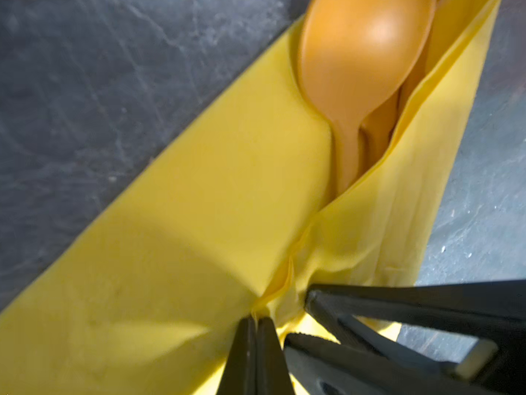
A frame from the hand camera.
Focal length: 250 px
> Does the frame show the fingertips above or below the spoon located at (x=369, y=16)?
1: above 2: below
2
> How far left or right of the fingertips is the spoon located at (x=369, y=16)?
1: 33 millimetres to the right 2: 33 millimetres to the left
1
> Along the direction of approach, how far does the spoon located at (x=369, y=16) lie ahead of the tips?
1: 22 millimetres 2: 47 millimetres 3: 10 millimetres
1
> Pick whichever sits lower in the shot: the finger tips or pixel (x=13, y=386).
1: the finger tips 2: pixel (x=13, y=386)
2
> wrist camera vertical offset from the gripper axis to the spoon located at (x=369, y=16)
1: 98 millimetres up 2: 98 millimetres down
1
